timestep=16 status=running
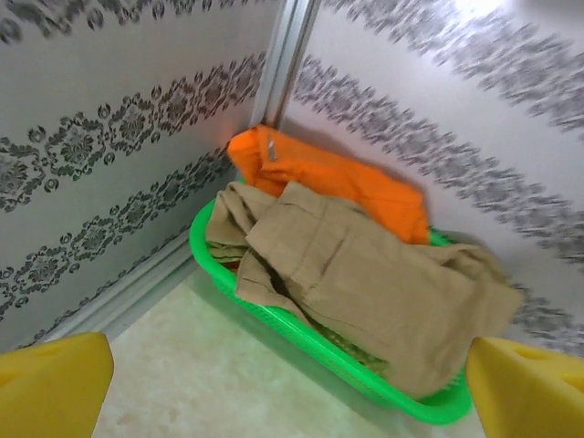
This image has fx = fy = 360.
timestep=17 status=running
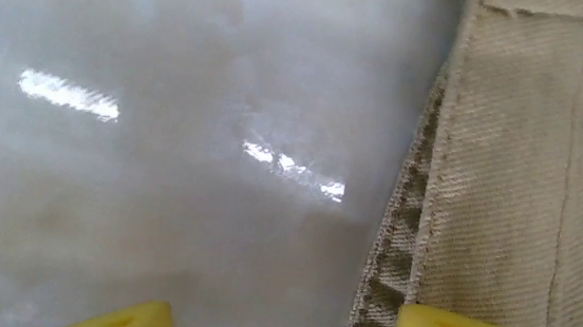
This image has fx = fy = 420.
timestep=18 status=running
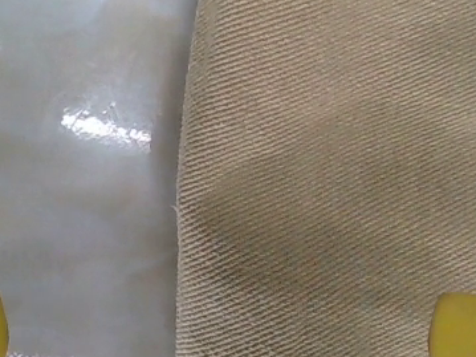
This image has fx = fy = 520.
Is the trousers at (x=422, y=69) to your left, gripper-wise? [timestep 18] no
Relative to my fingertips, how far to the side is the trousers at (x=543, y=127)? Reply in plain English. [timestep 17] The horizontal offset in the image from the tool tip to the trousers at (x=543, y=127) is 6.8 centimeters right.
